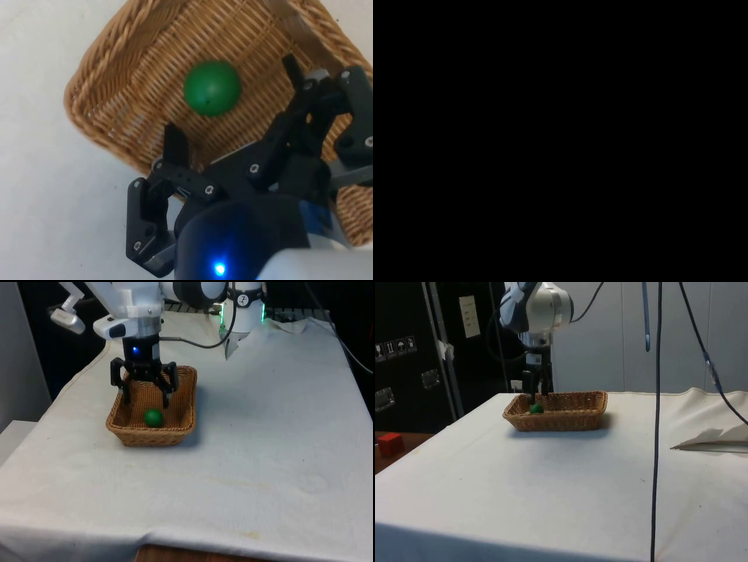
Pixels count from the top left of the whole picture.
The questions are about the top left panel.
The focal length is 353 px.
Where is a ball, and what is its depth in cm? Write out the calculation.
Pixel: (213, 87)
Opposite edges: (183, 88), (241, 88)
Size in the image = 241 - 183 = 58 px
Real size ≈ 4.5 cm
Depth = focal length * real size / size in the image = 353 * 4.5 / 58 = 27.4 cm
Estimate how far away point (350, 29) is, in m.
0.28
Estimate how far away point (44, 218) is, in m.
0.44
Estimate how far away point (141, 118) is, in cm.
31.3
